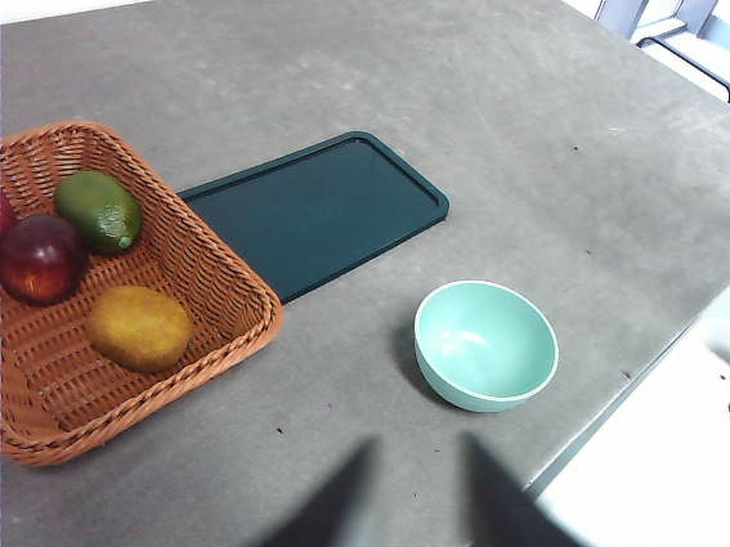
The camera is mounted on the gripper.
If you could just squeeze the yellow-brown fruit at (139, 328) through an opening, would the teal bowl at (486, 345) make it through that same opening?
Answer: no
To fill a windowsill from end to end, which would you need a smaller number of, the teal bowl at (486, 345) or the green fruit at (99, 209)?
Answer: the teal bowl
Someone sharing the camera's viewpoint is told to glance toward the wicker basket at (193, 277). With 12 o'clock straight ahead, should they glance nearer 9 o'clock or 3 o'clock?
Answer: 9 o'clock
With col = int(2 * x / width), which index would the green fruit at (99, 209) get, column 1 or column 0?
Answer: column 0
